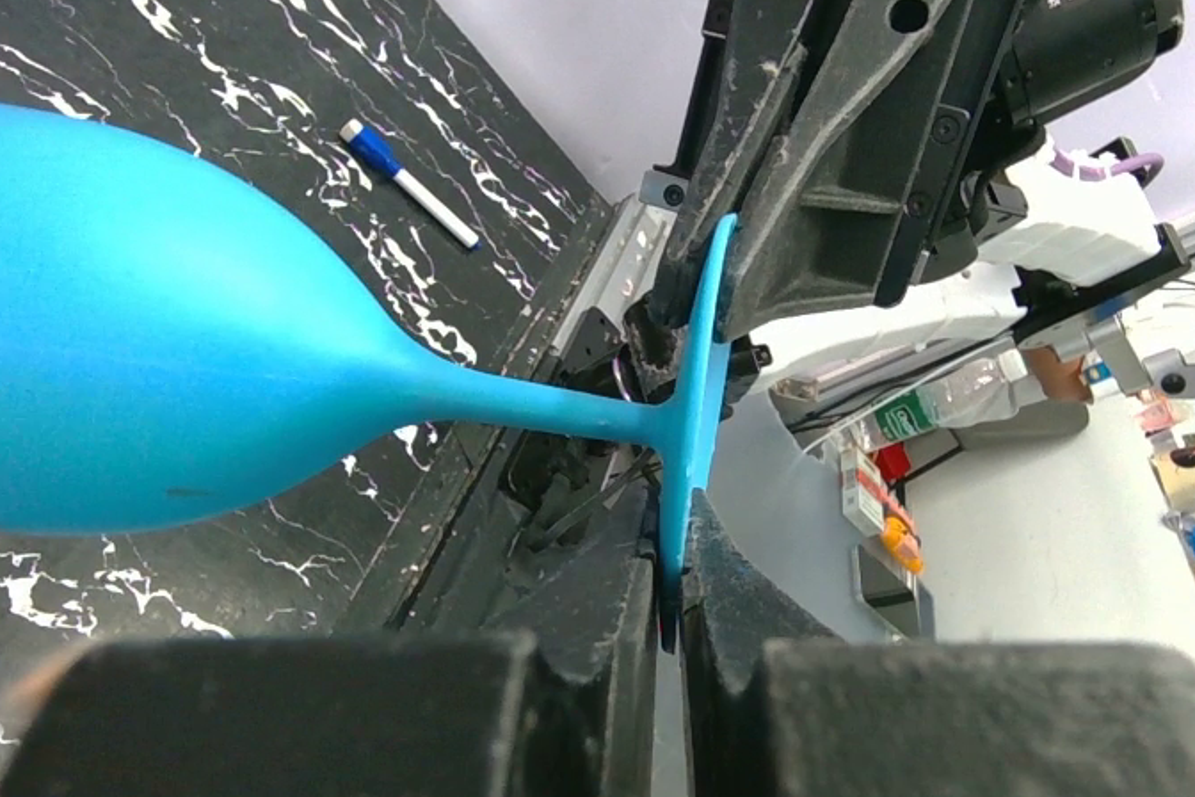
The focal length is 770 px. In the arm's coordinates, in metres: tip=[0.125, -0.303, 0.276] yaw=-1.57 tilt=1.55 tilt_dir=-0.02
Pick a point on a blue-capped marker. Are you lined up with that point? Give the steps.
Blue-capped marker: pixel (368, 148)
Where the gripper would land if it went straight down: (116, 727)
Gap right in the image ≈ -0.004 m
Gap up in the image ≈ 0.345 m
Image right, in the arm's axes = (cos(yaw), sin(yaw)) = (cos(-1.57), sin(-1.57)) = (0.001, -1.000)
Image up, in the arm's axes = (-sin(yaw), cos(yaw)) = (1.000, 0.001)
Move = gap right * image right + gap up * image up = -0.004 * (0.001, -1.000) + 0.345 * (1.000, 0.001) = (0.345, 0.004) m
Target = tip + move = (0.125, -0.303) + (0.345, 0.004) = (0.470, -0.299) m
Distance to move = sqrt(0.345^2 + 0.004^2) = 0.345 m
Lined up (within 0.02 m)? 0.345 >= 0.02, so no
